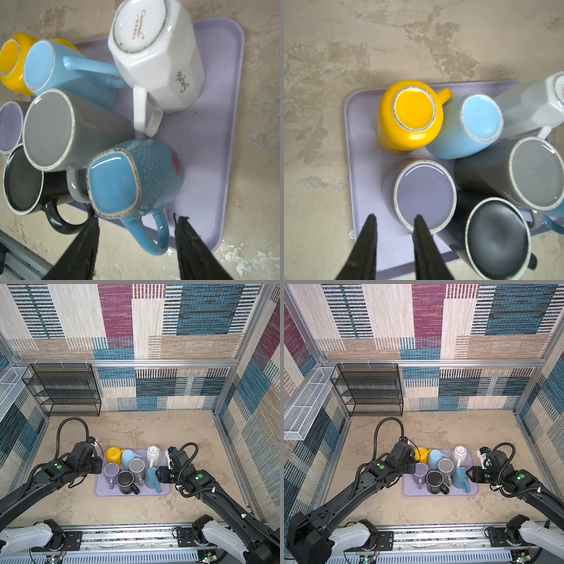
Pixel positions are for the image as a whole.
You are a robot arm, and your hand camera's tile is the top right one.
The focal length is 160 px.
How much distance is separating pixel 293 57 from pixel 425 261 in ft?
1.10

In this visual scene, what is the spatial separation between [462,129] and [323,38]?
0.29 meters

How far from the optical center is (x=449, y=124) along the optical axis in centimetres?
19.8

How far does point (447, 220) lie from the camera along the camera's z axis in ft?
0.59

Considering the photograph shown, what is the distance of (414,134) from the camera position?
17.5 cm

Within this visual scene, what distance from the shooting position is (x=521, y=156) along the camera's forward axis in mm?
196

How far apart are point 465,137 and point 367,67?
211 millimetres

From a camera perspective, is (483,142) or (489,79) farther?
(489,79)

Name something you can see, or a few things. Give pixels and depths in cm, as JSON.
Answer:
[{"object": "light blue mug", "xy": [464, 126], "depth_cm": 18.9}, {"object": "yellow mug", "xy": [410, 116], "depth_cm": 17.6}, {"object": "upside-down lilac mug", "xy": [425, 193], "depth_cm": 17.9}]

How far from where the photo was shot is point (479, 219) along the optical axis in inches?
7.22

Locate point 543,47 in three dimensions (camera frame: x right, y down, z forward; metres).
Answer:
(0.285, -0.210, 0.423)

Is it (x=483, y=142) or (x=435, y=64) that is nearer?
(x=483, y=142)

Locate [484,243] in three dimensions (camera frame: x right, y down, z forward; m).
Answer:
(0.062, 0.102, 0.181)

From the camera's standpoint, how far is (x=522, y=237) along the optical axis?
19.5 centimetres

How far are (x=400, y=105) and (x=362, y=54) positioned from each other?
17.5 centimetres

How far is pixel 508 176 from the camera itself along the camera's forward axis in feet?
0.60

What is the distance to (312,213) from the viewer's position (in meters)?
0.21

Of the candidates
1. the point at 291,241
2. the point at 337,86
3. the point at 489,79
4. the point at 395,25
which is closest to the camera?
the point at 291,241
